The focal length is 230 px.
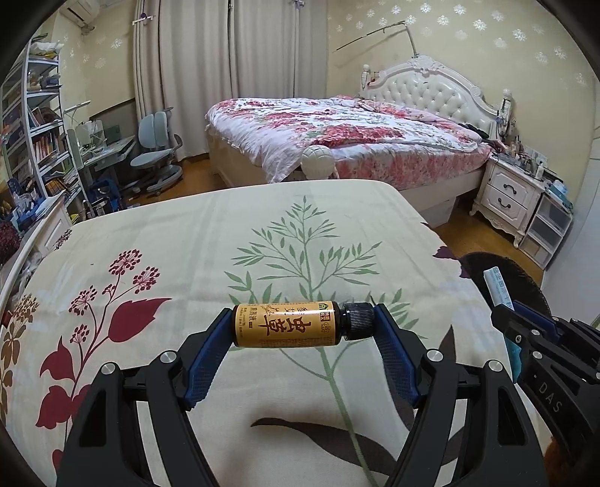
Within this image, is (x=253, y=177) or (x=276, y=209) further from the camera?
(x=253, y=177)

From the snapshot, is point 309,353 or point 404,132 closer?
point 309,353

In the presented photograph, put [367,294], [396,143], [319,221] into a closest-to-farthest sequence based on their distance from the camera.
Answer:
[367,294], [319,221], [396,143]

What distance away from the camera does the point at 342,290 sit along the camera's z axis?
0.220 m

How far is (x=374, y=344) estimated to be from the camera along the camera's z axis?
174mm

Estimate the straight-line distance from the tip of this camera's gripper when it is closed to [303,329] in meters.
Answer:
0.028

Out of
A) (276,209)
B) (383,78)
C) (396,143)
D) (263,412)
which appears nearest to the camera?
(263,412)

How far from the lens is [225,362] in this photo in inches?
6.33

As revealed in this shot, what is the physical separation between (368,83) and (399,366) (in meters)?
3.203

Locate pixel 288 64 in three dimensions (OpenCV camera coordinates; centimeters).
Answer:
(-17.1, -240.4, 223.7)

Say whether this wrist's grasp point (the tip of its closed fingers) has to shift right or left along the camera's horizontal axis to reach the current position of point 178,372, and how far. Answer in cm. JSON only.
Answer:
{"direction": "left", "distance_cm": 4.4}

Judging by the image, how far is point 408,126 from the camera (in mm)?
1044

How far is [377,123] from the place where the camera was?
38.21 inches

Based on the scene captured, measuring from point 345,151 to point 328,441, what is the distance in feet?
2.327

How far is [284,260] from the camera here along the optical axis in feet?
0.823

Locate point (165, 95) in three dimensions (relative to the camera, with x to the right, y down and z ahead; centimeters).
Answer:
(-150.9, -173.4, 177.9)

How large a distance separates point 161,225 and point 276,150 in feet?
1.484

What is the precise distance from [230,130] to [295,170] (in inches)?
25.74

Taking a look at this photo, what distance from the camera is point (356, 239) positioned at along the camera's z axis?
28.0cm

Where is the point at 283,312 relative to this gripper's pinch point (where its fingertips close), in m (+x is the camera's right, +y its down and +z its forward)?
(-0.008, -0.006, -0.024)

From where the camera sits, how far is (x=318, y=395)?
0.470 ft

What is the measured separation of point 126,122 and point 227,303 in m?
2.909

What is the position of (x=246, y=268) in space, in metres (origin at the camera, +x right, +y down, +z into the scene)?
(-0.059, 0.018, 0.242)

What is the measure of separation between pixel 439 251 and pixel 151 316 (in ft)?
1.151

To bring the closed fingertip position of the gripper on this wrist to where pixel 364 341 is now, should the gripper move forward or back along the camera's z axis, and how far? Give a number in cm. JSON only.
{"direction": "forward", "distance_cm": 4.7}

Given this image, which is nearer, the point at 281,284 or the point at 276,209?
the point at 281,284

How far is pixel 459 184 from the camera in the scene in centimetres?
119.0
